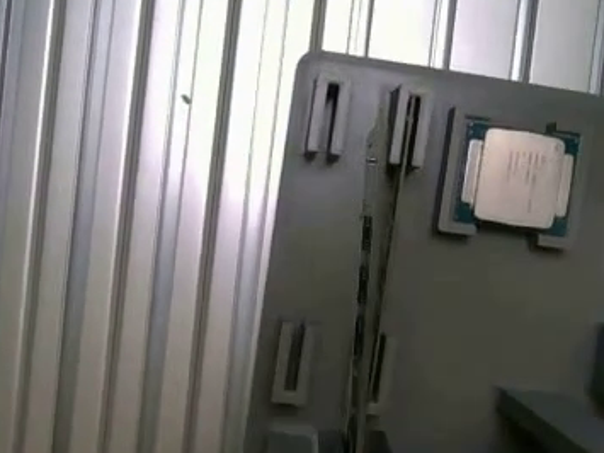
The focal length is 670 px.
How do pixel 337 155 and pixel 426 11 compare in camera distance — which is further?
pixel 426 11

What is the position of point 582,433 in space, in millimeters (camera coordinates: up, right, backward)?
(-76, 103, -241)

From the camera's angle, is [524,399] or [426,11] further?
[426,11]

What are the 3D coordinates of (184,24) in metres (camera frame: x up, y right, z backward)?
(0.095, -0.055, -0.319)

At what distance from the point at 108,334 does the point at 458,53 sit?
0.701 ft

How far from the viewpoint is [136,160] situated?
1.039 feet

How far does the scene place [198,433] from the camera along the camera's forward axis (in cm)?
31.7

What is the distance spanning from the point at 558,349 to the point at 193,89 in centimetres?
21.4

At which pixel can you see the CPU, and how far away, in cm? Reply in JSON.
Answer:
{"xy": [514, 174], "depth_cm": 30.3}

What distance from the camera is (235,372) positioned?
31.8 centimetres

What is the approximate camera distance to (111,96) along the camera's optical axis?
0.316 metres

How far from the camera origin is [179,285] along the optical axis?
12.46 inches

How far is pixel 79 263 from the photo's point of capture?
31.5 centimetres

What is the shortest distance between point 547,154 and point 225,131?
0.148 m

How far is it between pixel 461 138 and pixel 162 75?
0.142 metres

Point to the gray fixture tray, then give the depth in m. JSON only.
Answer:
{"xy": [502, 339], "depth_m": 0.316}

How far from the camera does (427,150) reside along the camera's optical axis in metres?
0.314

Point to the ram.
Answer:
(361,288)

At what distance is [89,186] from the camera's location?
1.037 ft
